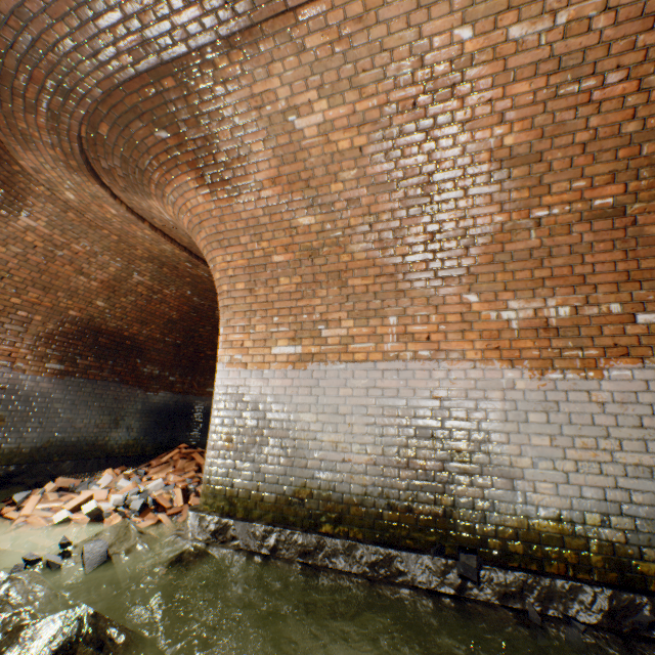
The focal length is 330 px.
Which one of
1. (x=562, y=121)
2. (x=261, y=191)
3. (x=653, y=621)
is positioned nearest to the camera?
(x=653, y=621)

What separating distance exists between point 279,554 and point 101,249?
6.14 meters

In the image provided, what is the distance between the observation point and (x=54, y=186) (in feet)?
15.3

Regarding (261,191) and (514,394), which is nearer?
(514,394)

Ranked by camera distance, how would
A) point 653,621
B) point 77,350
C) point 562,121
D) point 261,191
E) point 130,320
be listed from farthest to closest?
point 130,320 → point 77,350 → point 261,191 → point 562,121 → point 653,621

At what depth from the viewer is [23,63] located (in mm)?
3023

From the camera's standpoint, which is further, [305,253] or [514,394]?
[305,253]

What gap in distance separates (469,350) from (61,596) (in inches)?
149

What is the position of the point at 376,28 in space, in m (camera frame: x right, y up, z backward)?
(0.39, 2.40, -2.62)

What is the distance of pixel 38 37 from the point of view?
2.80m

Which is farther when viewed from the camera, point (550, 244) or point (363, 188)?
point (363, 188)

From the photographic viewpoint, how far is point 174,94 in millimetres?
3281

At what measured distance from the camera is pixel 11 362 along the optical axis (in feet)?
19.3

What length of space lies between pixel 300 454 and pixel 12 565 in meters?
2.60

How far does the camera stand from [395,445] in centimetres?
313

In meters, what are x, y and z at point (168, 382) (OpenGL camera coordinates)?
(-4.42, -1.52, -9.10)

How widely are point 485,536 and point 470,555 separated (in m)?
0.23

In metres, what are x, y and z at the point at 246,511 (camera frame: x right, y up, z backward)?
(-0.86, -1.94, -3.47)

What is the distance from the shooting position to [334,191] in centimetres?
353

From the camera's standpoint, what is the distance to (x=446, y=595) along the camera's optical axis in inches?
101

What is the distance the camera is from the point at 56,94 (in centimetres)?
330

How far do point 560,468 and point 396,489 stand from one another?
1.35 m

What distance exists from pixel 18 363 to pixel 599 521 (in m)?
8.48
